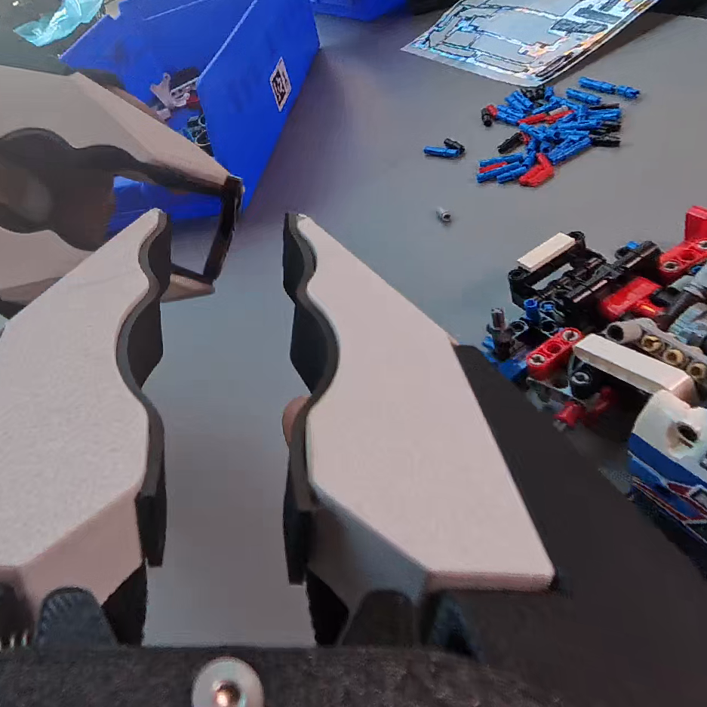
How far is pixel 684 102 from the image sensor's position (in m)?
0.365

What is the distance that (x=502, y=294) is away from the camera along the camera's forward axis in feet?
1.009

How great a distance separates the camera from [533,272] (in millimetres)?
278

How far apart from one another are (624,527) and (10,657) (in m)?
0.065

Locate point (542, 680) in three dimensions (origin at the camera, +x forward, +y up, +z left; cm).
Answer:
(6.3, -2.8, -1.5)

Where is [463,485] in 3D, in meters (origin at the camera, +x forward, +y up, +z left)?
(0.079, -0.015, -0.011)

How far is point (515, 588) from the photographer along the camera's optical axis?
2.76 inches

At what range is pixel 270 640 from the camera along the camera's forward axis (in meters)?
0.231

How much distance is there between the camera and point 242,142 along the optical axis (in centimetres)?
39.7

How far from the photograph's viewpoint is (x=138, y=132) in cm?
15.7

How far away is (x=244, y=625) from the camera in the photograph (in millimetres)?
235

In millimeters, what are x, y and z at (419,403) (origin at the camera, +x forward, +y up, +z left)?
(88, -6, -7)

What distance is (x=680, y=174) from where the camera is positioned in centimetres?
32.8
